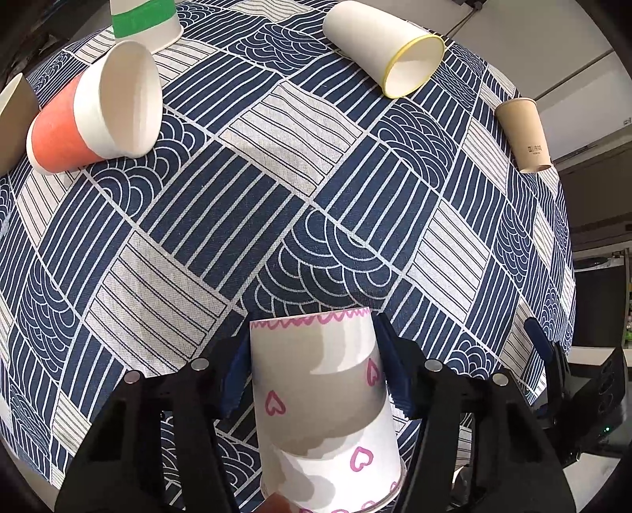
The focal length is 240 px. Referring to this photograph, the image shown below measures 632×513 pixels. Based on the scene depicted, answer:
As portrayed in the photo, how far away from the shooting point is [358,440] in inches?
2.92

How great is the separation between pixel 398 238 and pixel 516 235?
0.167 m

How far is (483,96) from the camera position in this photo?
0.224 meters

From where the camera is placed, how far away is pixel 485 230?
0.179 m

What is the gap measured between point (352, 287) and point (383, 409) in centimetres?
7.3

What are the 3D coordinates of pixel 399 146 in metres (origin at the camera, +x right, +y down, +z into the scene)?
(0.064, -0.083, 0.163)

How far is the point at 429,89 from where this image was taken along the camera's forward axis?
18.8 cm

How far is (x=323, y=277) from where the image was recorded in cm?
13.7

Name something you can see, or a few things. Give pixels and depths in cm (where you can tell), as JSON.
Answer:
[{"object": "orange cup", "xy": [94, 115]}, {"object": "green-banded cup", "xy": [144, 19]}, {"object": "blue patterned tablecloth", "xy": [276, 166], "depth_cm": 13.8}, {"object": "yellow-rimmed white cup", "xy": [383, 51]}, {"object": "brown cup", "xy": [523, 133]}]

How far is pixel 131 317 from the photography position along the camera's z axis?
0.107m

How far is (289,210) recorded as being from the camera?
0.137 meters

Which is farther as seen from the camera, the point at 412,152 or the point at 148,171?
the point at 412,152

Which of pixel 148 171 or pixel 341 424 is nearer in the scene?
pixel 341 424

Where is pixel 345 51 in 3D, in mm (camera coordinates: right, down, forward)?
(27, -177, 153)

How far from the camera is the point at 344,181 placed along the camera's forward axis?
14.8cm

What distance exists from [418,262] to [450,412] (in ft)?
0.373

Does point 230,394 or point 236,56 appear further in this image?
point 236,56

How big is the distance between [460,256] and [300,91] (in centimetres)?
17.4
